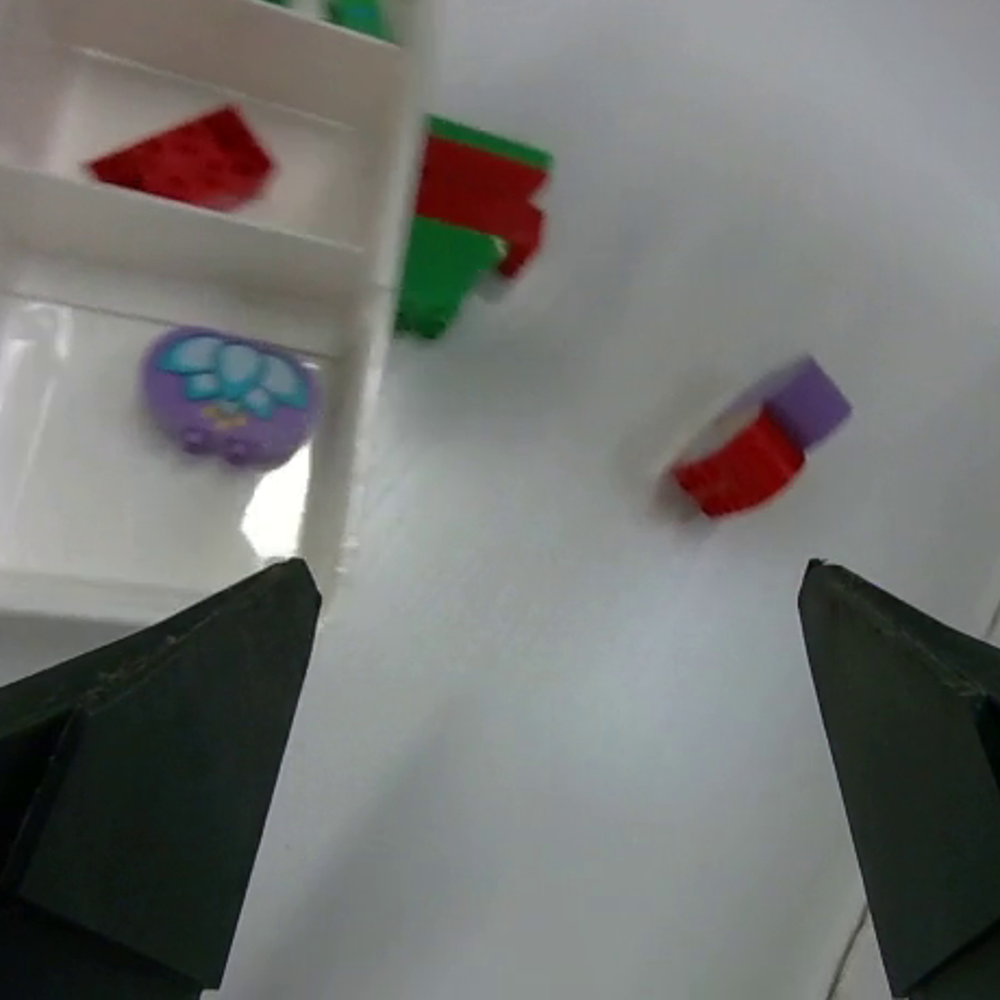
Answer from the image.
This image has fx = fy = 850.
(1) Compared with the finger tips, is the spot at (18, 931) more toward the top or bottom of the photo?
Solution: bottom
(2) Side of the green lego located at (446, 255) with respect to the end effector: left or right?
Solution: left
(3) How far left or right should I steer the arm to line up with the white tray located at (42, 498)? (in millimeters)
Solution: left by 197 millimeters
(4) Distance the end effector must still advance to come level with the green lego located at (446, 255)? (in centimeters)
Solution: 22.3 centimeters
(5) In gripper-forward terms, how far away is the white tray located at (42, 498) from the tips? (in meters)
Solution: 0.116 meters
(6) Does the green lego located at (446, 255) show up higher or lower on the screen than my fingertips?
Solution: higher
